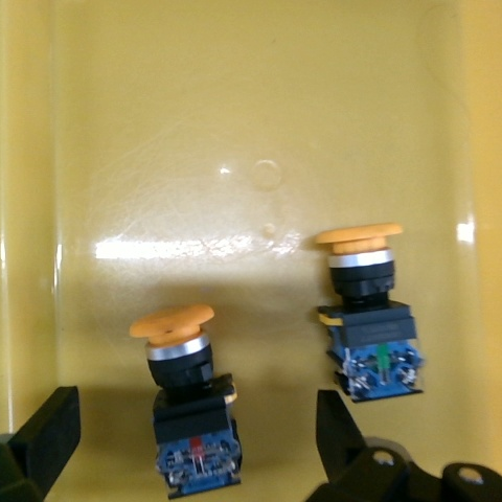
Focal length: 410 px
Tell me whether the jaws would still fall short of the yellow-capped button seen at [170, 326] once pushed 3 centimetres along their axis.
No.
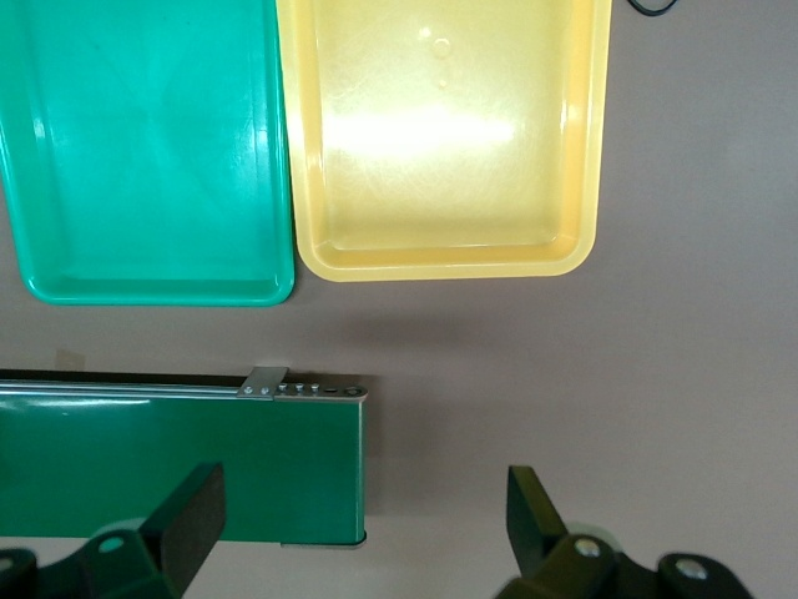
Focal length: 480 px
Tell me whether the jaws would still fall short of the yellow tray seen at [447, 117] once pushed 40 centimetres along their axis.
No.
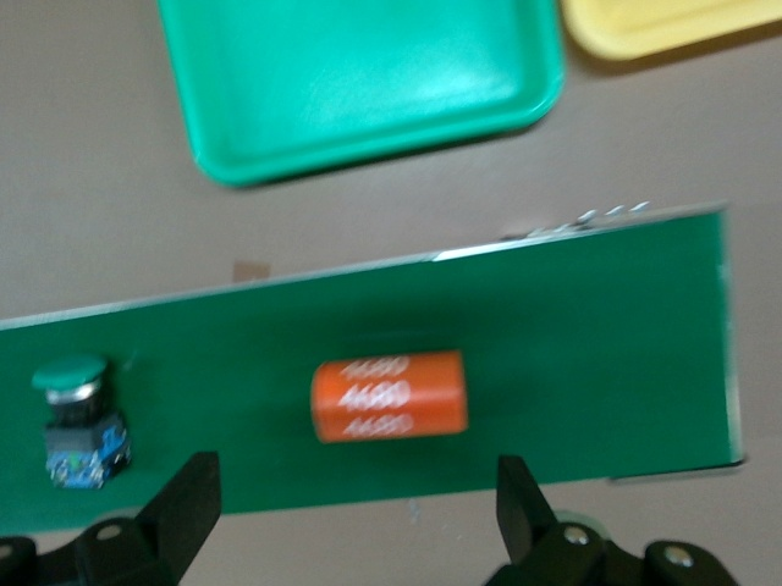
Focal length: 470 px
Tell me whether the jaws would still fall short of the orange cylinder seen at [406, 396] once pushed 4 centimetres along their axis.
Yes.
